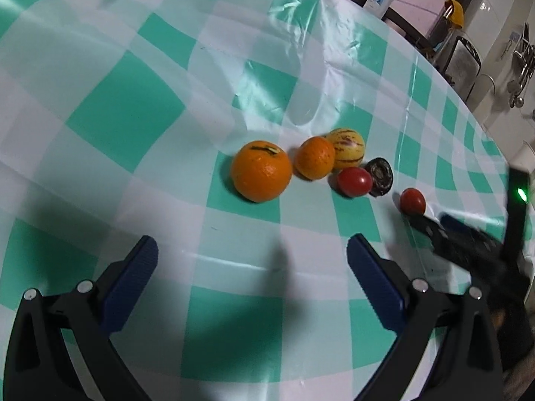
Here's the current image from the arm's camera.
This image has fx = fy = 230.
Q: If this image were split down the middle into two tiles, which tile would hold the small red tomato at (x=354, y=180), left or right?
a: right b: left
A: a: right
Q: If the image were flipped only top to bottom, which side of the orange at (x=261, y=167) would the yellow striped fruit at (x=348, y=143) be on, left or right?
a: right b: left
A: a: right
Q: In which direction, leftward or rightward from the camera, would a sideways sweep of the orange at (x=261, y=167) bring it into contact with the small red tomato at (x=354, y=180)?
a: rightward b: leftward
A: a: rightward
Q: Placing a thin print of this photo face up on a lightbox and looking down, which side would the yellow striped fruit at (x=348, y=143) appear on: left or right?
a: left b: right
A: b: right
